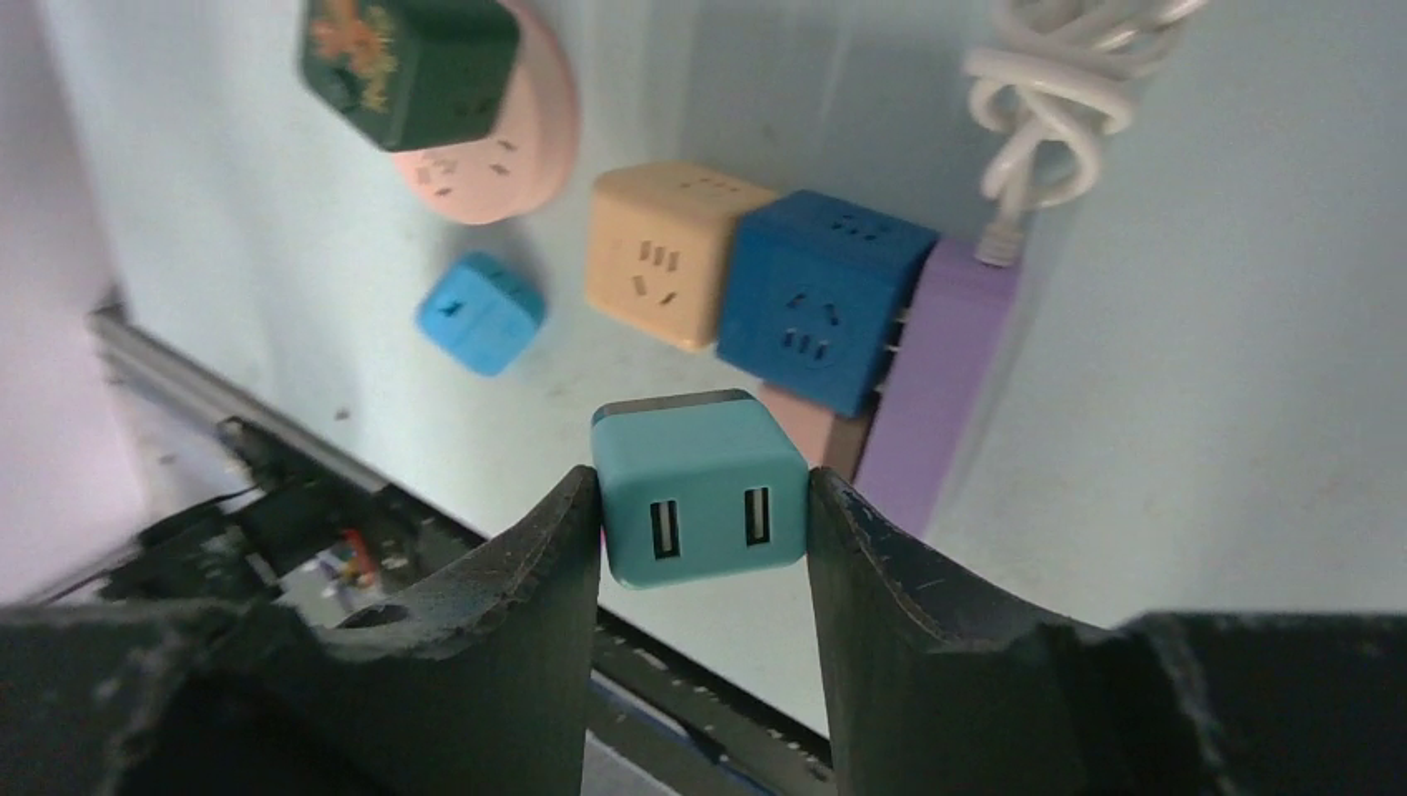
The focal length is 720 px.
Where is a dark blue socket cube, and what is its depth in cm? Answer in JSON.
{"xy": [828, 256], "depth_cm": 23.8}
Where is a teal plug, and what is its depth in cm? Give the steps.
Location: (701, 465)
Opposite edges: (604, 499), (806, 470)
Size in pixels = sqrt((806 - 604)^2 + (499 - 470)^2) = 204 px
Physical size: about 3.9 cm
Distance from the camera = focal length * physical size / size in pixels = 720 * 3.9 / 204 = 13.8 cm
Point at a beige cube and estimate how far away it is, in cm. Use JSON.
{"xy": [666, 206], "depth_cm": 25.6}
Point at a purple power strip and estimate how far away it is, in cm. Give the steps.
Location: (964, 297)
Opposite edges: (889, 372), (977, 401)
Size in pixels = sqrt((977 - 889)^2 + (401 - 372)^2) = 93 px
Physical size: about 3.1 cm
Distance from the camera = focal length * physical size / size in pixels = 720 * 3.1 / 93 = 24.0 cm
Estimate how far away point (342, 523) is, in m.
0.57
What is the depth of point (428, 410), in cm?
47.5
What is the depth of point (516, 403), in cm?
43.1
